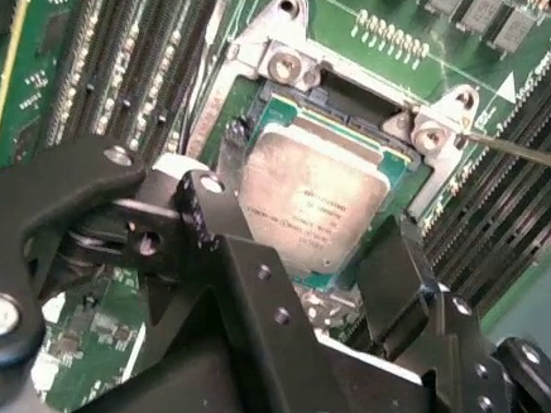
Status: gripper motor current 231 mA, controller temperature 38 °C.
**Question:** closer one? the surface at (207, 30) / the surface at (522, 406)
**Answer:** surface at (522, 406)

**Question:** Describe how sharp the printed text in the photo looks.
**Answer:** The printed text on the metal lid is blurry and hard to read.

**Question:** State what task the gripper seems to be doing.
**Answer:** Installing or removing a processor

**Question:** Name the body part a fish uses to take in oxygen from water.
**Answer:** Its gills

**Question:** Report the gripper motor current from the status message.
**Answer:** 231 mA

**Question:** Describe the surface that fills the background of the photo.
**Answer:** It is a green circuit board with dark slots and small electronic components.

